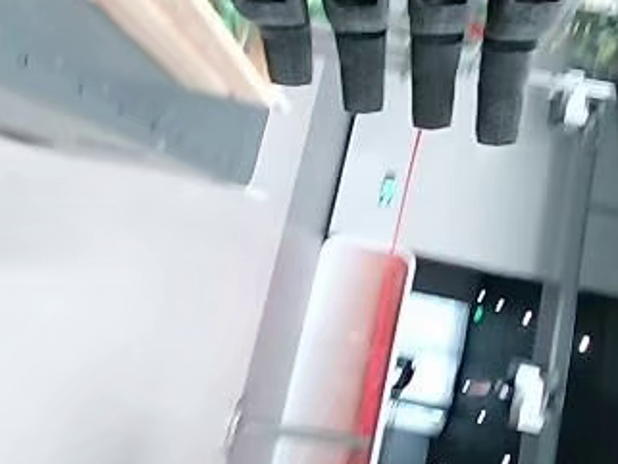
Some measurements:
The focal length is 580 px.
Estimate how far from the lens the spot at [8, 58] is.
It's 0.545 m away.

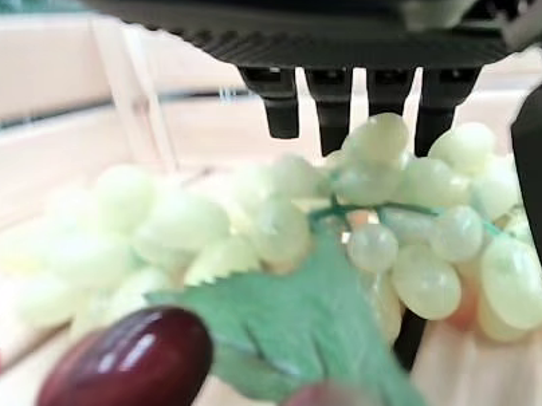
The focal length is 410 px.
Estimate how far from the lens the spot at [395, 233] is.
It's 0.133 m away.

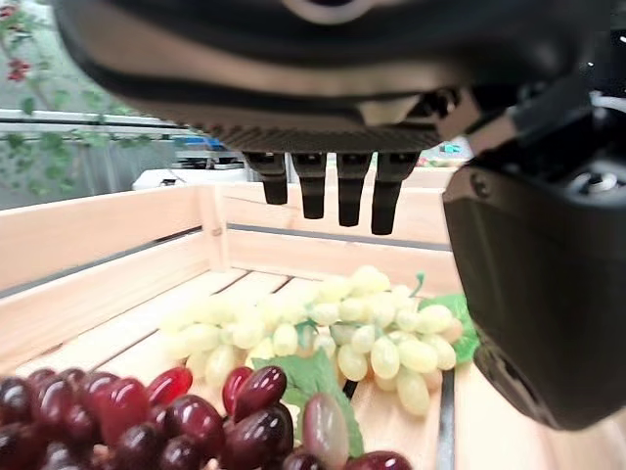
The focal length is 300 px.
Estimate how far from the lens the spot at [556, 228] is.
It's 0.059 m away.

